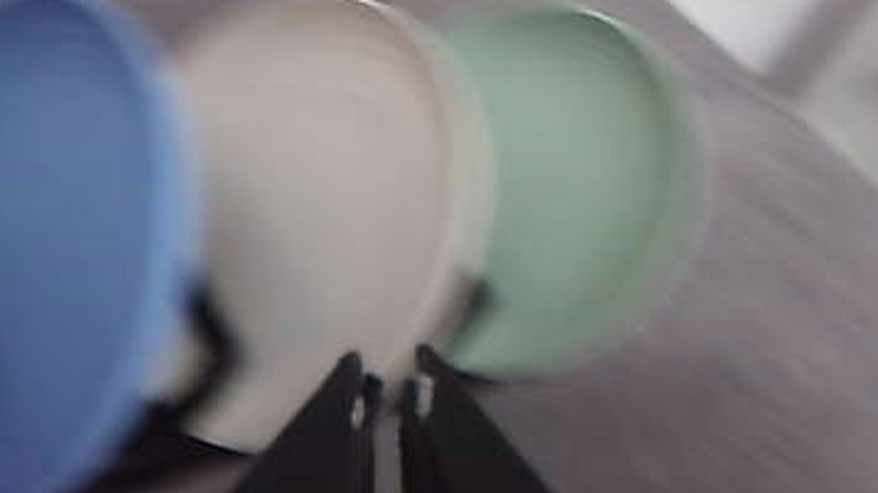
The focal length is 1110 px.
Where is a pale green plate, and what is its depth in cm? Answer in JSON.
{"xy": [587, 109], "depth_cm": 59.4}
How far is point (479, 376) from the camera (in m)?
0.617
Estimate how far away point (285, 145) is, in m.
0.527
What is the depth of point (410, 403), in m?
0.109
